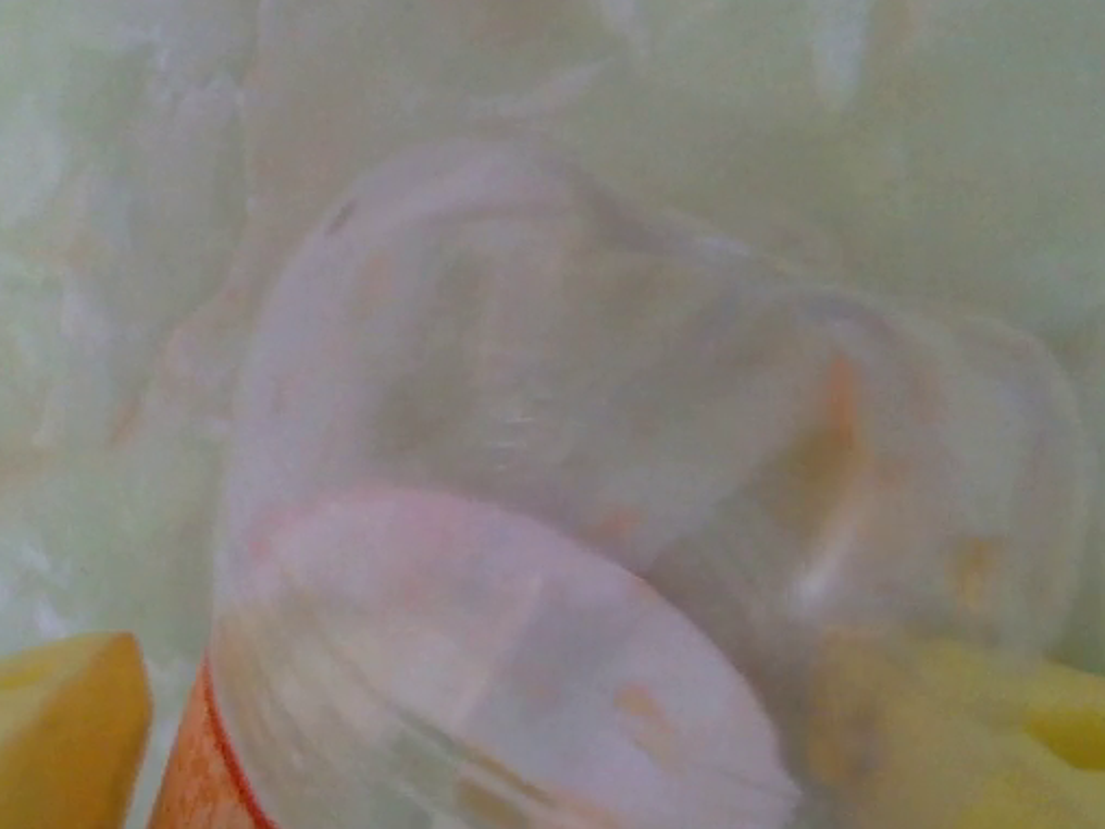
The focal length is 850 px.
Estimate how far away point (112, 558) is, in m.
0.156
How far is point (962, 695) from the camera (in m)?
0.077
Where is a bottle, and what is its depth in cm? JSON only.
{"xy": [575, 462], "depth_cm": 10.1}
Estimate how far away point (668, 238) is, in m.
0.099
